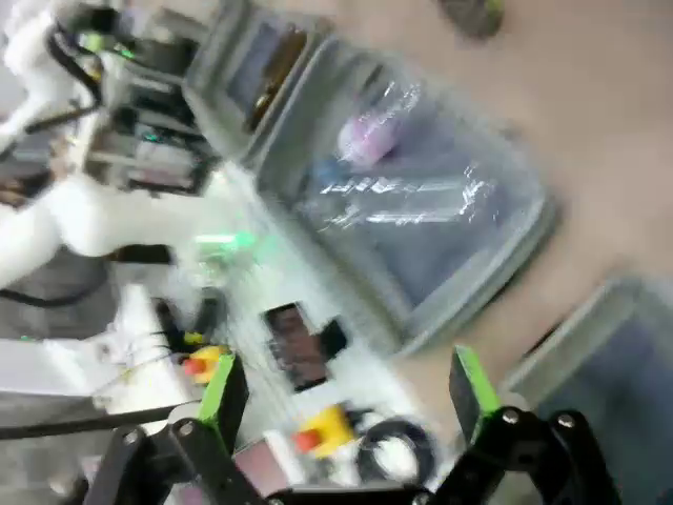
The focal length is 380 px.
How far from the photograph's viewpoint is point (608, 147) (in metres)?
0.28

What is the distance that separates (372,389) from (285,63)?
52.9 cm

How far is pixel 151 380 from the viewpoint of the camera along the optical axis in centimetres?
88.0

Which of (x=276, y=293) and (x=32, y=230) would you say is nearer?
(x=32, y=230)

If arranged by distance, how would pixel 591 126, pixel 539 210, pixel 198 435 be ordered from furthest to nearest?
pixel 591 126 → pixel 539 210 → pixel 198 435

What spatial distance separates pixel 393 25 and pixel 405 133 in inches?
6.55

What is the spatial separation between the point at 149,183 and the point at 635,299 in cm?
235.2

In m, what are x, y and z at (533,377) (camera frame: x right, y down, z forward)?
(0.184, 0.108, 0.315)

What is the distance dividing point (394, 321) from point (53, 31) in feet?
2.29

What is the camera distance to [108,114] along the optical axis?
1.73m

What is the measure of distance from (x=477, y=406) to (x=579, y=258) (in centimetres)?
27.2

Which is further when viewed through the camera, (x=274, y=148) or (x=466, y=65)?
(x=274, y=148)

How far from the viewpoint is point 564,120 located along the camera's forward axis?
30.8cm

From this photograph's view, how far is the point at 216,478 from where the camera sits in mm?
76

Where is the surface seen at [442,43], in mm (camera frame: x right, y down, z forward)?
(125, -260, 392)

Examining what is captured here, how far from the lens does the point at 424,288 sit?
39.5 centimetres

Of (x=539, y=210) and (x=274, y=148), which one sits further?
(x=274, y=148)

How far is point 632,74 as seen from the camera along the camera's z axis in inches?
10.04

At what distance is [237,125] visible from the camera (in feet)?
2.03

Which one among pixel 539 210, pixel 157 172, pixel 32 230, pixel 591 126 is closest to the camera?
pixel 539 210

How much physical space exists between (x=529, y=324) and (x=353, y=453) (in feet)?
1.35

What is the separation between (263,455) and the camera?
68.1 centimetres

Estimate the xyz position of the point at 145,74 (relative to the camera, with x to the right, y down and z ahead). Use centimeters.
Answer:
(-100.3, -97.9, 164.8)
